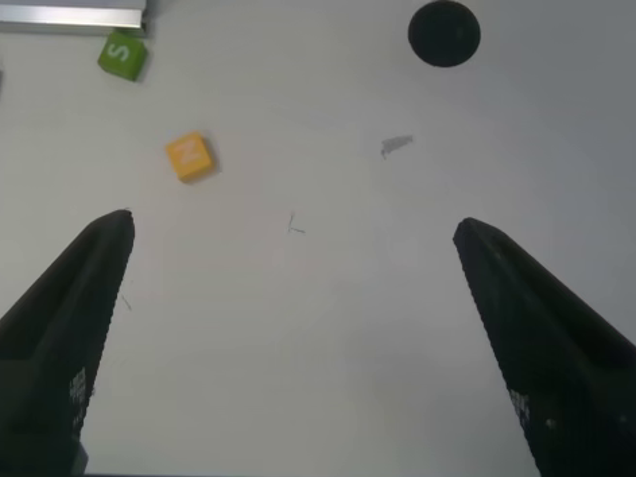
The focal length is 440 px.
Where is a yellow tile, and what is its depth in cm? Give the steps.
Location: (186, 150)
Endpoints: (180, 137), (197, 175)
Size in pixels = sqrt((197 - 180)^2 + (175 - 137)^2) = 42 px
True size ≈ 3.3 cm
Distance = focal length * true size / size in pixels = 440 * 3.3 / 42 = 34.6 cm
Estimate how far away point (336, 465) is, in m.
0.329
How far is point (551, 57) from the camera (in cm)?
35.6
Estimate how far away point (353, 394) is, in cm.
33.4
